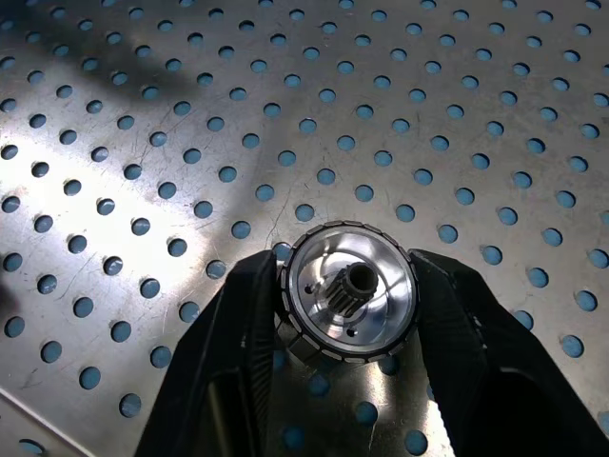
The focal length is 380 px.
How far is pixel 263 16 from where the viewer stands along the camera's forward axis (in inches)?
6.71

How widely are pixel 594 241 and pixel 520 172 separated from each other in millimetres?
34

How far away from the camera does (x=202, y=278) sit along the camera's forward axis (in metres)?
0.126

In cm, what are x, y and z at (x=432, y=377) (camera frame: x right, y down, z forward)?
(3.1, 3.5, 8.6)

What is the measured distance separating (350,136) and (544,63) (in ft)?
0.312

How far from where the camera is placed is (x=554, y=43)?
0.540 feet

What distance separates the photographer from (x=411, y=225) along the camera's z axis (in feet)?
0.435

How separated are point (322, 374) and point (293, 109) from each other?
0.100 m

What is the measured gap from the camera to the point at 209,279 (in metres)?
0.126

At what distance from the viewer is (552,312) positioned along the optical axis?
12.0cm

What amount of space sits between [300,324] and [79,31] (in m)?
0.171

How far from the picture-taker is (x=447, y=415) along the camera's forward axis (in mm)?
75

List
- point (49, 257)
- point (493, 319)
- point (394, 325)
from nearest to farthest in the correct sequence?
point (493, 319) → point (394, 325) → point (49, 257)

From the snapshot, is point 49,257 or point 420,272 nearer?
point 420,272

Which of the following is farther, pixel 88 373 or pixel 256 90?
pixel 256 90

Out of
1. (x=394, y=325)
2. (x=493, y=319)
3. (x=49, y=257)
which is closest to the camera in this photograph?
(x=493, y=319)

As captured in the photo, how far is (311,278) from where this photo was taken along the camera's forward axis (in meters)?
0.099

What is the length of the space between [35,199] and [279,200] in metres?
0.091

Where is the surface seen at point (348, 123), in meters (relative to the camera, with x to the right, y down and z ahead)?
(0.020, -0.041, 0.149)

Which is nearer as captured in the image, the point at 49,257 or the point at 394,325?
the point at 394,325

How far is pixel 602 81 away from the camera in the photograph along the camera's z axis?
0.157 metres

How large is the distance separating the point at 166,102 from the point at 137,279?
0.075 m

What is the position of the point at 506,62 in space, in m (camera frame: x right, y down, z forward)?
(0.091, -0.071, 0.161)
